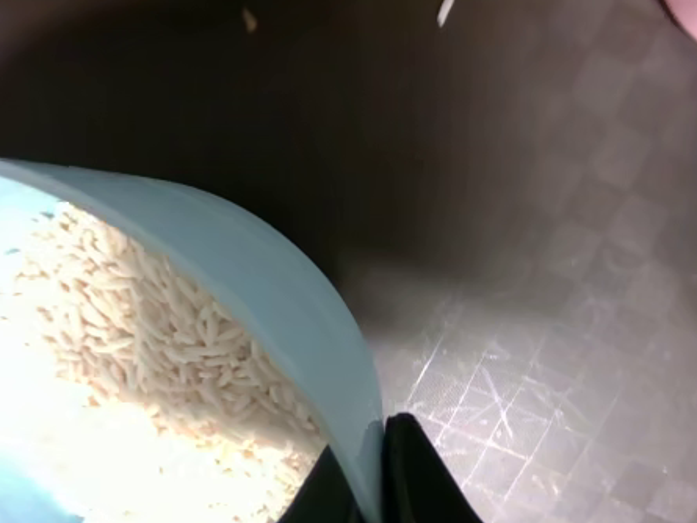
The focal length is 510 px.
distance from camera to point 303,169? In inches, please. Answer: 4.9 inches
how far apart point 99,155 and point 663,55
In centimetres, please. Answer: 13.6 centimetres
